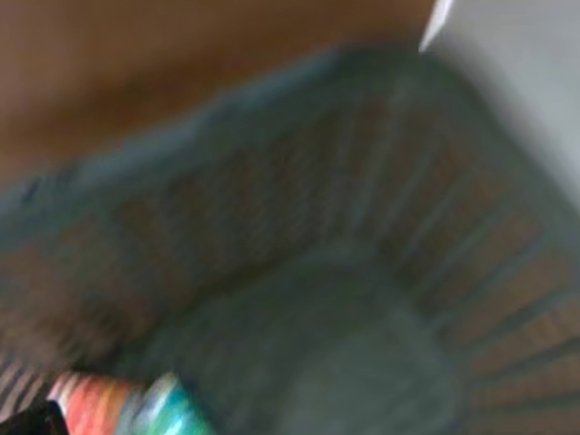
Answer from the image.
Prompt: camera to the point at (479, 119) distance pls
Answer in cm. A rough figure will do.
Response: 34

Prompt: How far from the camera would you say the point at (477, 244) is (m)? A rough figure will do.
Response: 0.39

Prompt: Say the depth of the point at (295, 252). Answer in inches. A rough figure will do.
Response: 22

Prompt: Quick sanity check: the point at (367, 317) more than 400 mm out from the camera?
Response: yes

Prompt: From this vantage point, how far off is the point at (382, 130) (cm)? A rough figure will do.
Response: 42

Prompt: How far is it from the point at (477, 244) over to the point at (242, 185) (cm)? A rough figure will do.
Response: 18

